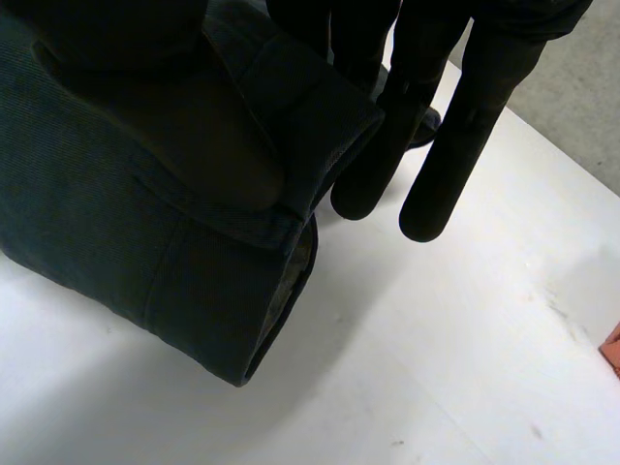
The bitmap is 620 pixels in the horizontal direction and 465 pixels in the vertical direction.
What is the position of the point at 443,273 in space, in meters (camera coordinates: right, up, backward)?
(0.094, -0.031, -0.263)

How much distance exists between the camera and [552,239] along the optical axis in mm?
364

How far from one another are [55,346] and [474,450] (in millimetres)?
194

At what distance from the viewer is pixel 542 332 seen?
0.269m

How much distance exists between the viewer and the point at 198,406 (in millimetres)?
149

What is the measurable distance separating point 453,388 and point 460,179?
132mm

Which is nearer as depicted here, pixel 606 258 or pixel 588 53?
pixel 606 258

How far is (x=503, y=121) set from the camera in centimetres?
53.9

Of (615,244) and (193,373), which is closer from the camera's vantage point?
(193,373)

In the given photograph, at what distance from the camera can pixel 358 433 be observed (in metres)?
0.169

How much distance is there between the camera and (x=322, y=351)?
0.614ft

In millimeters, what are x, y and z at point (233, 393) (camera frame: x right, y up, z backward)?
(-30, -68, -157)

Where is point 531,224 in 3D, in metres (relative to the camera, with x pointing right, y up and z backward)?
(0.217, 0.005, -0.366)

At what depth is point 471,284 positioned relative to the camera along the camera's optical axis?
269 millimetres

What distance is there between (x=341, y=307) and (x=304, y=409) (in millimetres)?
59

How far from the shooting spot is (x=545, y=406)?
0.744 ft

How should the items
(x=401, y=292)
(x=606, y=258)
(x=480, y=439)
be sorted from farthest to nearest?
(x=606, y=258) > (x=401, y=292) > (x=480, y=439)

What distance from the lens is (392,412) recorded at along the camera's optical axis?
18.2 cm

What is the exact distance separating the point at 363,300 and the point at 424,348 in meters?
0.043

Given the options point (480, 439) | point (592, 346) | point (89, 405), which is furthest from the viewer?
point (592, 346)

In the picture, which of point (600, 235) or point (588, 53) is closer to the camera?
point (600, 235)

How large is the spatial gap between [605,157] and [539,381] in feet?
1.549

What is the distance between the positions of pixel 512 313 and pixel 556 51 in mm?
466
